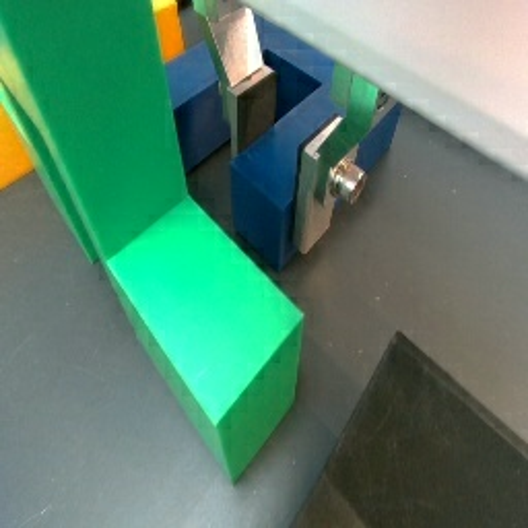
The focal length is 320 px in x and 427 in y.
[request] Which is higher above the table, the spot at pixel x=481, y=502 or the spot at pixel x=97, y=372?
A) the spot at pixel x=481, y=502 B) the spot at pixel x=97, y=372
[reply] A)
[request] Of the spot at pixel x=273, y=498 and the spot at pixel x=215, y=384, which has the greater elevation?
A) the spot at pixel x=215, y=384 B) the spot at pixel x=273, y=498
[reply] A)
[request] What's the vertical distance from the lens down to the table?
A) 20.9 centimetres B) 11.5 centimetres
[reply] B)
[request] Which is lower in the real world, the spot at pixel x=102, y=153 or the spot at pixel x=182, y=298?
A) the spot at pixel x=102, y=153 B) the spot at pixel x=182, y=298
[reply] B)
